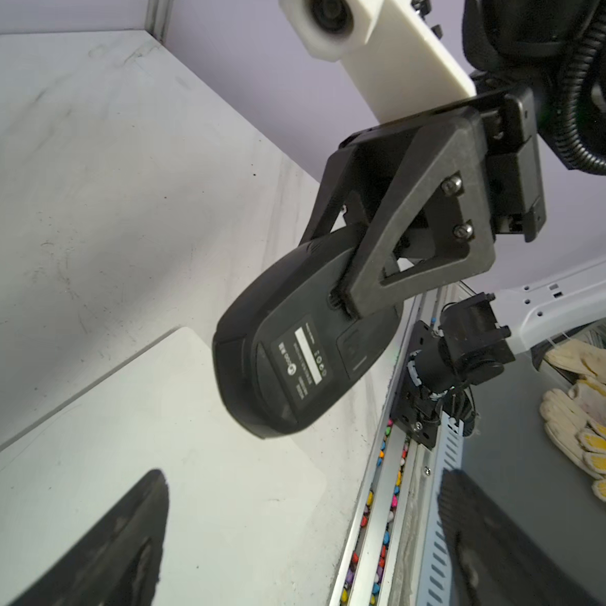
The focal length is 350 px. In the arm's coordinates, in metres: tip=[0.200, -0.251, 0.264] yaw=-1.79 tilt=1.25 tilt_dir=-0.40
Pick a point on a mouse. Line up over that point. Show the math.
Mouse: pixel (296, 357)
Spot straight below the gripper: (154, 579)
Gap right in the image ≈ -0.005 m, ignoring height (the point only appears right of the landing spot because of the viewpoint)
Gap up in the image ≈ 0.040 m
Image right, in the arm's axes = (cos(yaw), sin(yaw)) = (cos(-1.79), sin(-1.79)) = (-0.217, -0.976)
Image up, in the arm's axes = (-sin(yaw), cos(yaw)) = (0.976, -0.217)
Move = gap right × image right + gap up × image up = -0.005 × (-0.217, -0.976) + 0.040 × (0.976, -0.217) = (0.040, -0.004) m
Target = tip + move = (0.200, -0.251) + (0.040, -0.004) = (0.240, -0.255) m
Length of the move = √(0.040² + (-0.004)²) = 0.040 m
Lined up before the move (within 0.02 m)? 0.040 ≥ 0.02, so no
